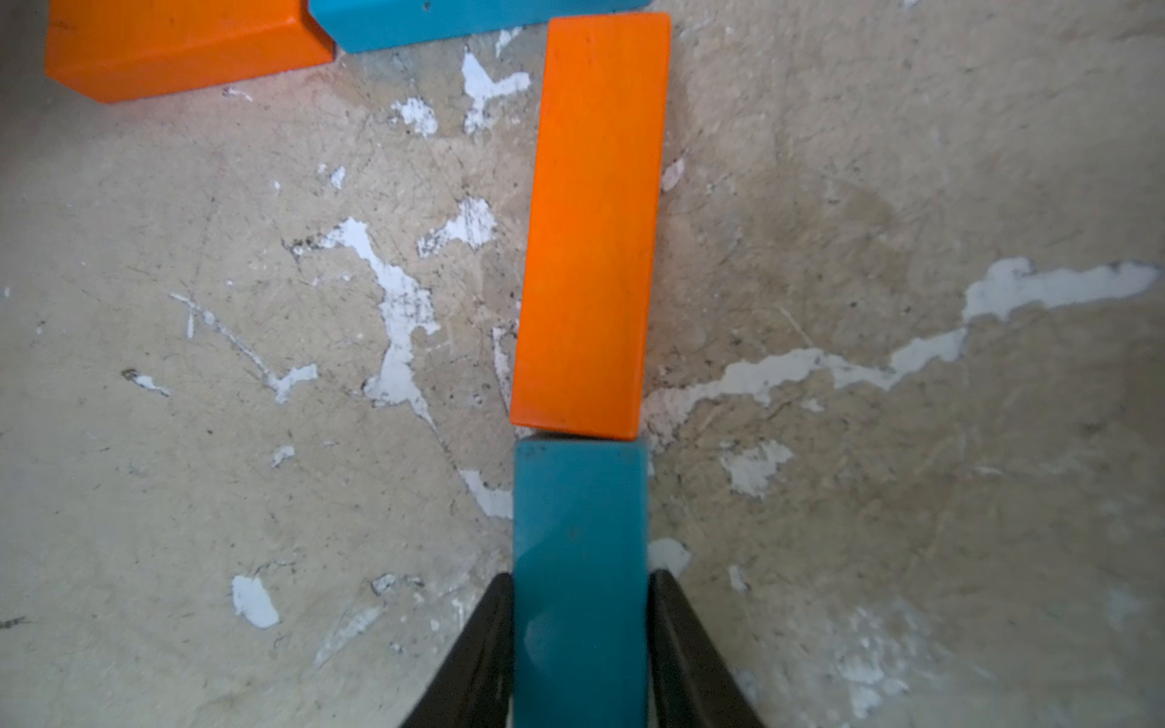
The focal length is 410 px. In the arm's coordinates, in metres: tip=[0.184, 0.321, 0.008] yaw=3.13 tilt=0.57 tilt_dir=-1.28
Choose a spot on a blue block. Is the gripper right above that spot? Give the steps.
Blue block: at (580, 481)
Going straight down, the gripper lands at: (581, 597)
Error right in the image ≈ 0.002 m
Error up in the image ≈ 0.026 m
Image right, in the arm's axes = (cos(yaw), sin(yaw)) = (cos(3.13), sin(3.13)) = (-1.000, 0.012)
Image up, in the arm's axes = (-sin(yaw), cos(yaw)) = (-0.012, -1.000)
Move = error right × image right + error up × image up = 0.002 × (-1.000, 0.012) + 0.026 × (-0.012, -1.000) = (-0.002, -0.026) m
Goal = tip + move = (0.184, 0.321) + (-0.002, -0.026) = (0.182, 0.295) m
Length of the move = √((-0.002)² + (-0.026)²) = 0.026 m
Lined up (within 0.02 m)? 0.026 ≥ 0.02, so no
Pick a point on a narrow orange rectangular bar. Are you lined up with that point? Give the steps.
Narrow orange rectangular bar: at (604, 82)
Going straight down, the gripper lands at: (581, 597)
Error right in the image ≈ 0.007 m
Error up in the image ≈ 0.109 m
Image right, in the arm's axes = (cos(yaw), sin(yaw)) = (cos(3.13), sin(3.13)) = (-1.000, 0.012)
Image up, in the arm's axes = (-sin(yaw), cos(yaw)) = (-0.012, -1.000)
Move = error right × image right + error up × image up = 0.007 × (-1.000, 0.012) + 0.109 × (-0.012, -1.000) = (-0.008, -0.109) m
Goal = tip + move = (0.184, 0.321) + (-0.008, -0.109) = (0.176, 0.212) m
Length of the move = √((-0.008)² + (-0.109)²) = 0.109 m
Lined up (within 0.02 m)? 0.109 ≥ 0.02, so no
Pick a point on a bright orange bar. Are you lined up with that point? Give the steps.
Bright orange bar: at (123, 49)
Going straight down, the gripper lands at: (581, 597)
Error right in the image ≈ -0.134 m
Error up in the image ≈ 0.136 m
Image right, in the arm's axes = (cos(yaw), sin(yaw)) = (cos(3.13), sin(3.13)) = (-1.000, 0.012)
Image up, in the arm's axes = (-sin(yaw), cos(yaw)) = (-0.012, -1.000)
Move = error right × image right + error up × image up = -0.134 × (-1.000, 0.012) + 0.136 × (-0.012, -1.000) = (0.132, -0.138) m
Goal = tip + move = (0.184, 0.321) + (0.132, -0.138) = (0.316, 0.183) m
Length of the move = √(0.132² + (-0.138)²) = 0.191 m
Lined up (within 0.02 m)? 0.191 ≥ 0.02, so no
